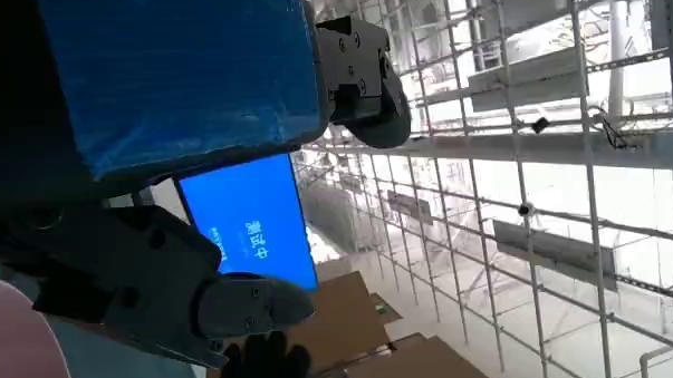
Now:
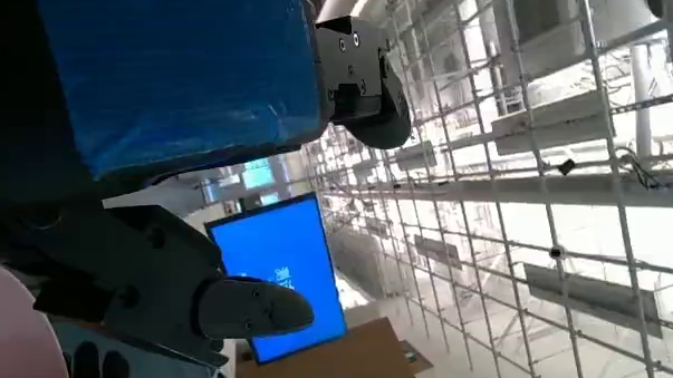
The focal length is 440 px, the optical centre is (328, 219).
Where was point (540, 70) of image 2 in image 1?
[520, 24]
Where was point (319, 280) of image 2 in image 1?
[292, 235]
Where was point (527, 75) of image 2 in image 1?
[506, 29]
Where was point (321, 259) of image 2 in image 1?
[294, 214]
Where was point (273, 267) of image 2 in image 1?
[244, 221]
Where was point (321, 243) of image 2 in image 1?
[294, 199]
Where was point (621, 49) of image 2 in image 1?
[601, 5]
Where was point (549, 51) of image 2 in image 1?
[530, 5]
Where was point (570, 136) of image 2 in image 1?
[545, 94]
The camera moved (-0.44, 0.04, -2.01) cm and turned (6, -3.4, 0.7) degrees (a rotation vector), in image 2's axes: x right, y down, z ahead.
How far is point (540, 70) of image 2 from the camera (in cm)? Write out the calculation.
In image 1: (520, 24)
Lens distortion: small
With the camera's turn undone = (520, 24) rotated by (-6, 3.4, -0.7) degrees = (541, 70)
Disparity in x = 541 − 540 = 1 px, too small to triangulate
Estimated depth ≈ 268.3 cm
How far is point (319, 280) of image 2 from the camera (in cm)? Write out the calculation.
In image 1: (292, 235)
Lens distortion: small
With the camera's turn undone = (292, 235) rotated by (-6, 3.4, -0.7) degrees = (318, 282)
Disparity in y = 282 − 280 = 2 px, too small to triangulate
Estimated depth ≈ 141.3 cm
